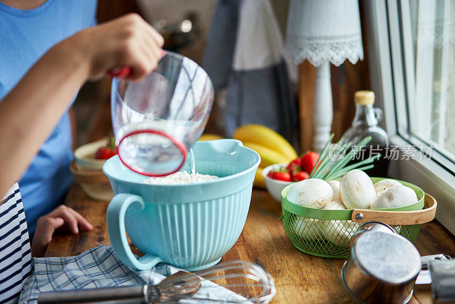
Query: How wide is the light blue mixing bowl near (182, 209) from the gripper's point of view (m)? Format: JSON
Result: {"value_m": 0.25}
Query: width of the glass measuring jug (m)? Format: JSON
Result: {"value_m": 0.14}
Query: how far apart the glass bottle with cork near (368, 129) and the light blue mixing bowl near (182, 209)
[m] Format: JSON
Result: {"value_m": 0.52}
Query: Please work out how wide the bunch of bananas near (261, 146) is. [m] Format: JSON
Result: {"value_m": 0.14}
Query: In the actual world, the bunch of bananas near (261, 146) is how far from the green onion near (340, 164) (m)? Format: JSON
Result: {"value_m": 0.31}
